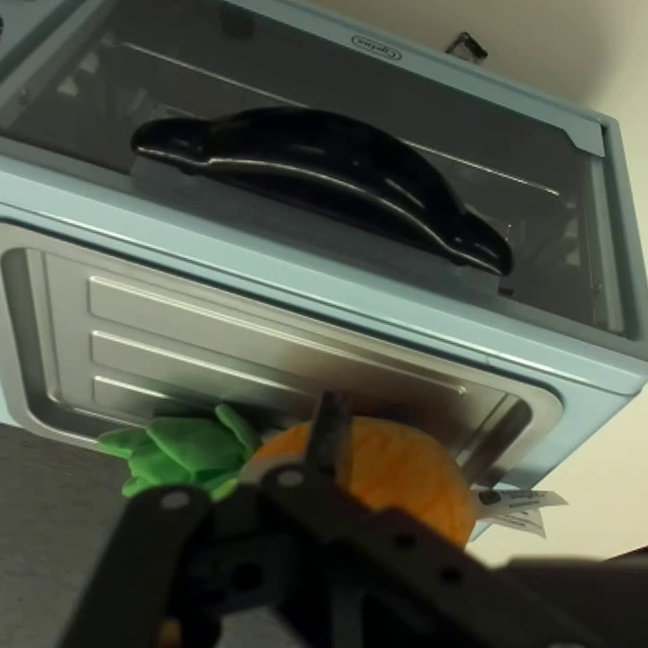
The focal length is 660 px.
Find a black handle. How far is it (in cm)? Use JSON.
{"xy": [306, 156], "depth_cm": 21.7}
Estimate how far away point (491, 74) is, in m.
0.35
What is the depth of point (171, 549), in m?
0.10
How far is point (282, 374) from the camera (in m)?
0.28
